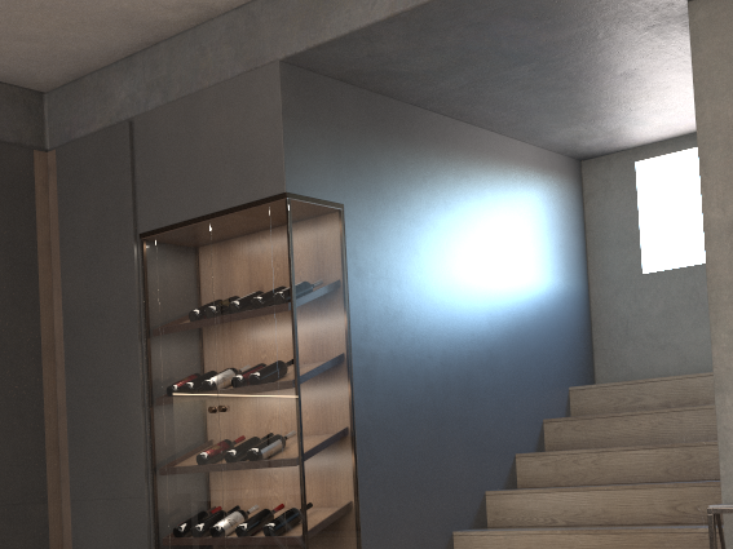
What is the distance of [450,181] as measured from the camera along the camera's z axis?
5.74m

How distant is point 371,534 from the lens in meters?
4.92

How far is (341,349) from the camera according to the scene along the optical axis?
497 centimetres

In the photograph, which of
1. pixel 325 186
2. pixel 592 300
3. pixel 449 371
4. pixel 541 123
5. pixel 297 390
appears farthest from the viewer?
pixel 592 300

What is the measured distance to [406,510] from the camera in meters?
5.12

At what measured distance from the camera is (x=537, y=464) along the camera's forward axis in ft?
18.8

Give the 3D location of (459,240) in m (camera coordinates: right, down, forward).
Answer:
(0.46, -0.16, 5.73)

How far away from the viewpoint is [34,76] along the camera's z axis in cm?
592

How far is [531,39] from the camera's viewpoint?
4.85m

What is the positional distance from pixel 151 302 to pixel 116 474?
0.84 metres

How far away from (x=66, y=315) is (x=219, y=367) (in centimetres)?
116

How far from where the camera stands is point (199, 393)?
16.9 feet

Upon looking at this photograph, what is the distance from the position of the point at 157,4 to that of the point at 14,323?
174cm

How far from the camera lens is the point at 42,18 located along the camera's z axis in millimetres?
5233

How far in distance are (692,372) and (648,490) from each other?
1.32 metres

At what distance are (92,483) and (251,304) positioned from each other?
138cm

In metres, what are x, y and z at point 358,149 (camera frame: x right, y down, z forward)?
(-0.03, -0.56, 5.26)

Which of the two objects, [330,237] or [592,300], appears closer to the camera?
[330,237]

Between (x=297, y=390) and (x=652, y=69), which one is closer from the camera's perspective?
(x=297, y=390)

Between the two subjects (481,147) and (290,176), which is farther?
(481,147)

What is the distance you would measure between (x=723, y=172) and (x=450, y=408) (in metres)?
1.80

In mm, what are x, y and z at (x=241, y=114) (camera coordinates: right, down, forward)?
(-537, -683, 5103)

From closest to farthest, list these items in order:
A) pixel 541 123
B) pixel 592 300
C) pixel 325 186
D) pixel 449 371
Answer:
pixel 325 186, pixel 449 371, pixel 541 123, pixel 592 300
